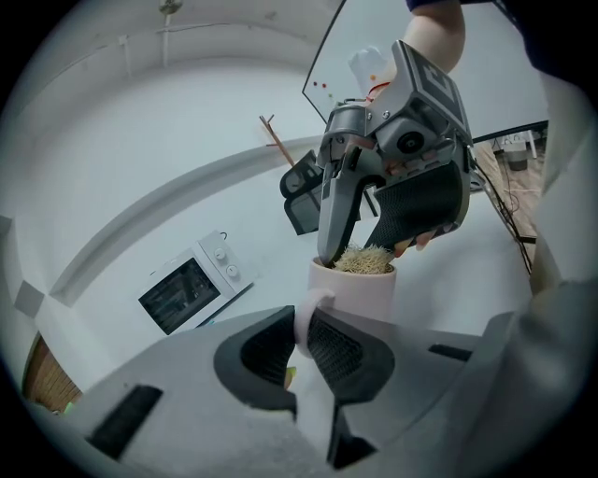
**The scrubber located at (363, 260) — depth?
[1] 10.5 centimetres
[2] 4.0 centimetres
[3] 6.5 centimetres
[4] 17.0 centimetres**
[1] 10.5 centimetres

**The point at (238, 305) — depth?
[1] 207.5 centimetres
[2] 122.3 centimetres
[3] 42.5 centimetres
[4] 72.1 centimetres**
[3] 42.5 centimetres

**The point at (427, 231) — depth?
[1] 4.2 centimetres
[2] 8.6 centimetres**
[2] 8.6 centimetres

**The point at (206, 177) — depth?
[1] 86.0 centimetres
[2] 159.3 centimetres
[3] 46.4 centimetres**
[1] 86.0 centimetres

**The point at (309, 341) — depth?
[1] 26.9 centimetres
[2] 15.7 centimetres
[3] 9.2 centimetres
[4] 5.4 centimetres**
[3] 9.2 centimetres

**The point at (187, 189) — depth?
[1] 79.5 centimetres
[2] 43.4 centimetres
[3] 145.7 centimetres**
[1] 79.5 centimetres

